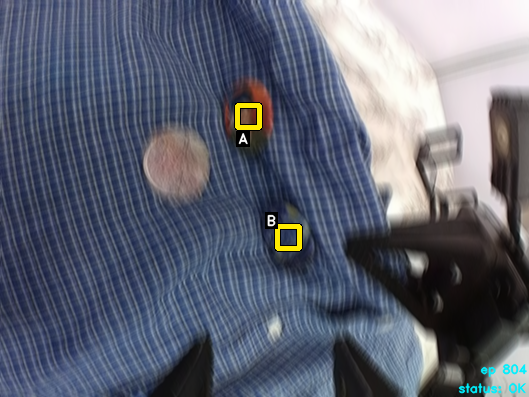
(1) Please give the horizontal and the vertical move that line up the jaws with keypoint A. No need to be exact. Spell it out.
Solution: left one centimetre; up seven centimetres
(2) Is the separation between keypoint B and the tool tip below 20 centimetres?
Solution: yes
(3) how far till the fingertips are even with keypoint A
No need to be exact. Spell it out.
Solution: eleven centimetres
